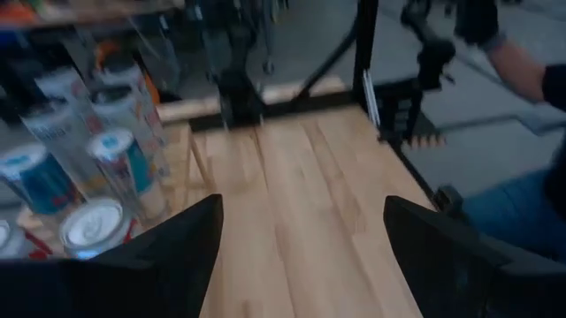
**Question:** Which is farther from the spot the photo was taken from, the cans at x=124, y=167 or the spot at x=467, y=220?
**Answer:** The spot at x=467, y=220

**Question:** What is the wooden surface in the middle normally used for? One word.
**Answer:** Working

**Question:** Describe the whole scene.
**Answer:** A blurry, dim view looks along a pale wooden tabletop, with dark gripper fingers at the bottom edge. Several cylindrical containers are grouped on the left, and black metal framework stands at the far edge. Part of a person in blue trousers is visible on the right.

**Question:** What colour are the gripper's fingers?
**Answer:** Black

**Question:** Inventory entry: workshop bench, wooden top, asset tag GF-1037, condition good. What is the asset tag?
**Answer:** GF-1037

